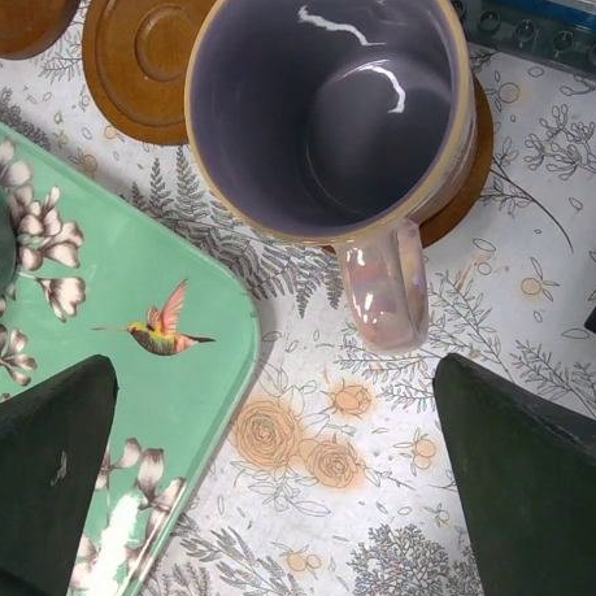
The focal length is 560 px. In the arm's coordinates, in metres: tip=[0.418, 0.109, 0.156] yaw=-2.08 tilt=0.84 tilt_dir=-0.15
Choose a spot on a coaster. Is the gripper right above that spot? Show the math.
Coaster: at (11, 13)
Spot straight below the gripper: (385, 302)
Gap right in the picture: about -0.230 m
Gap up in the picture: about 0.173 m
Picture right, in the arm's axes = (cos(yaw), sin(yaw)) = (cos(-2.08), sin(-2.08)) = (-0.487, -0.873)
Picture up, in the arm's axes = (-sin(yaw), cos(yaw)) = (0.873, -0.487)
Move = gap right * picture right + gap up * picture up = -0.230 * (-0.487, -0.873) + 0.173 * (0.873, -0.487) = (0.263, 0.117) m
Goal = tip + move = (0.418, 0.109) + (0.263, 0.117) = (0.681, 0.226) m
Length of the move = sqrt(0.263^2 + 0.117^2) = 0.288 m
Lined up (within 0.02 m)? 0.288 >= 0.02, so no
